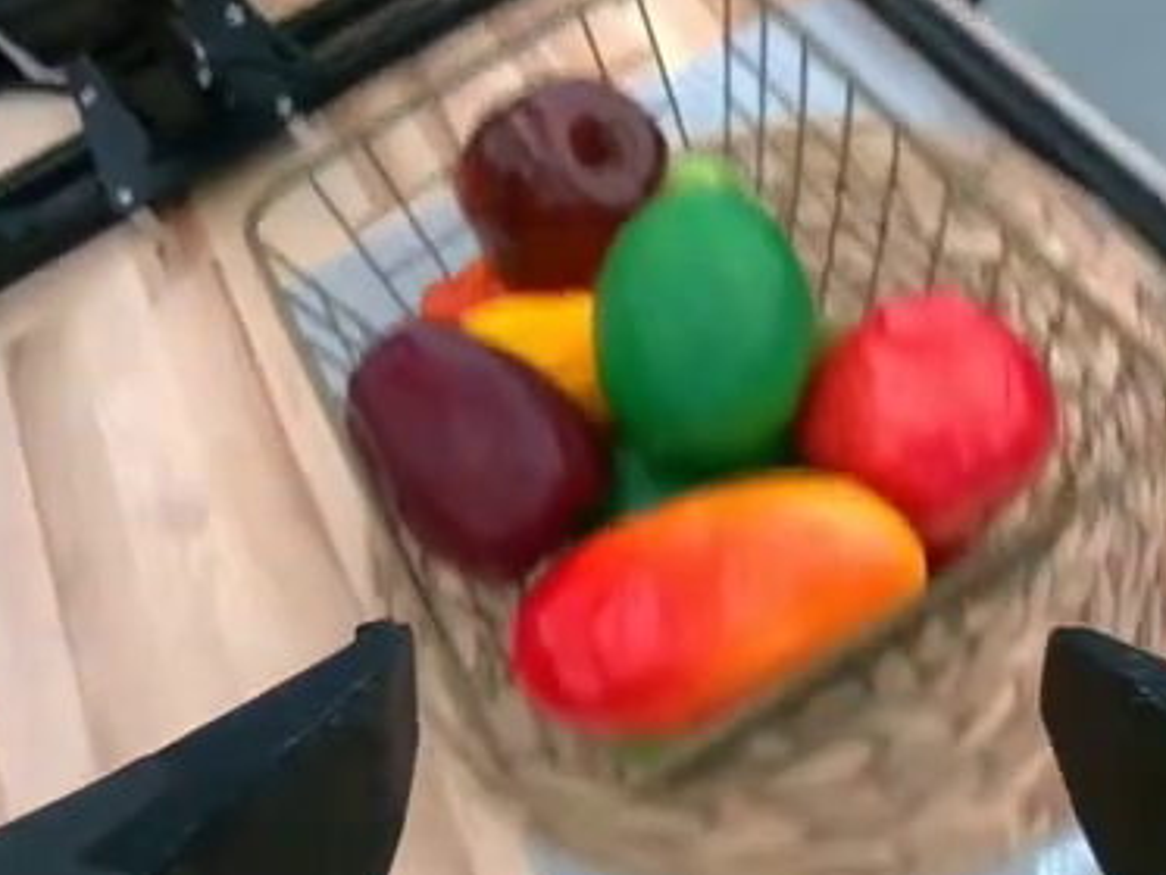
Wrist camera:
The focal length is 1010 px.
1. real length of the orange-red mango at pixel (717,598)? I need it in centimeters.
11.5
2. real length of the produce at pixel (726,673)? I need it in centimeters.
11.6
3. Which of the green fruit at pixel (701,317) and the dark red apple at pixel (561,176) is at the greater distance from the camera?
dark red apple
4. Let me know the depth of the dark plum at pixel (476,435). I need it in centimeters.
29.5
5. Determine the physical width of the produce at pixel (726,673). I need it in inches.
2.4
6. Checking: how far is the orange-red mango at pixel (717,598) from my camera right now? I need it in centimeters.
27.1
